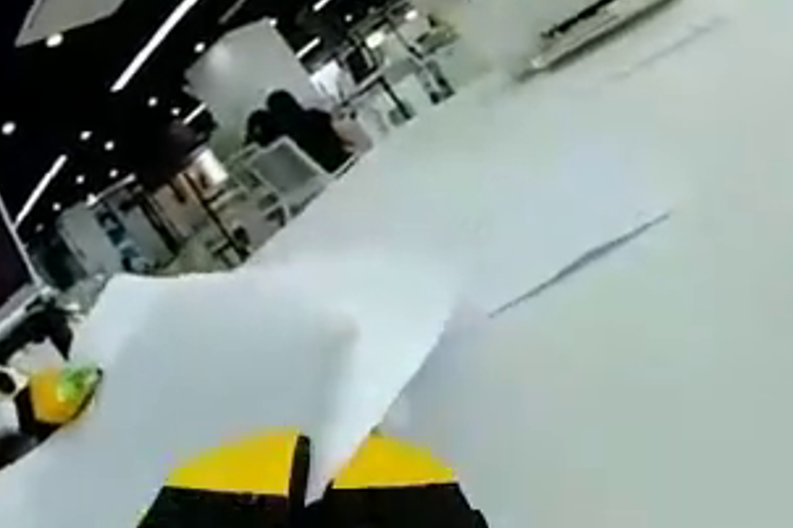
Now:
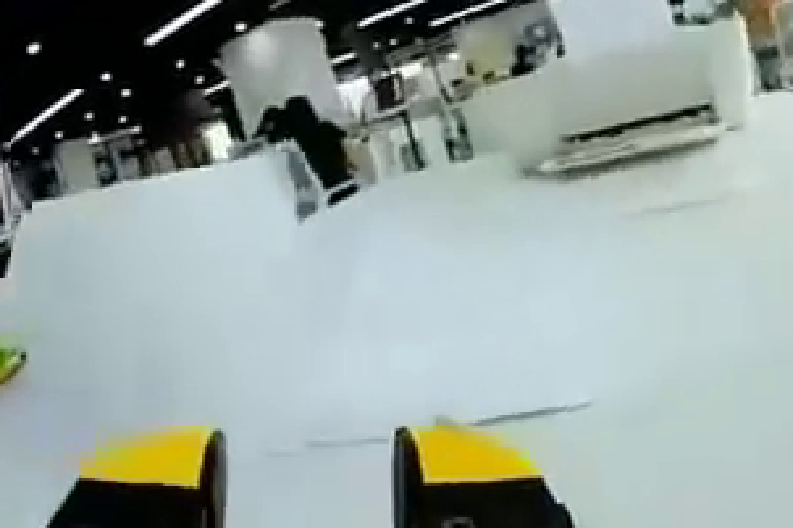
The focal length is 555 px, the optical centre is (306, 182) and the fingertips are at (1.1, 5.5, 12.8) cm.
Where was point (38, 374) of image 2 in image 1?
[106, 387]
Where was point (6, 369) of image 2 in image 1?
[84, 390]
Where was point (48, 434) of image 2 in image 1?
[131, 452]
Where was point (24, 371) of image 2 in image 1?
[102, 389]
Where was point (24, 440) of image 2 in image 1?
[110, 458]
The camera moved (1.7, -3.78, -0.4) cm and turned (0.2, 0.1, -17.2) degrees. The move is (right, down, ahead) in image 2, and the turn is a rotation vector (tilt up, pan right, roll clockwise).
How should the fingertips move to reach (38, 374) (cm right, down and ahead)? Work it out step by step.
Match in image 1: (106, 387)
Lens distortion: too large to triangulate
Depth ≈ 28.3 cm
Right of the camera ≈ -15.7 cm
Down from the camera ≈ 11.2 cm
Offset = (right, down, depth) − fingertips = (-15.7, 11.2, 28.3) − (1.1, 5.5, 12.8) = (-16.8, 5.7, 15.5) cm
Would closing now pinch that exact spot? no
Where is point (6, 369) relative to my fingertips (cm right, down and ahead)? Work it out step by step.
Match in image 1: (84, 390)
Lens distortion: too large to triangulate
Depth ≈ 28.4 cm
Right of the camera ≈ -18.0 cm
Down from the camera ≈ 11.2 cm
Offset = (right, down, depth) − fingertips = (-18.0, 11.2, 28.4) − (1.1, 5.5, 12.8) = (-19.1, 5.7, 15.6) cm
Would closing now pinch that exact spot? no
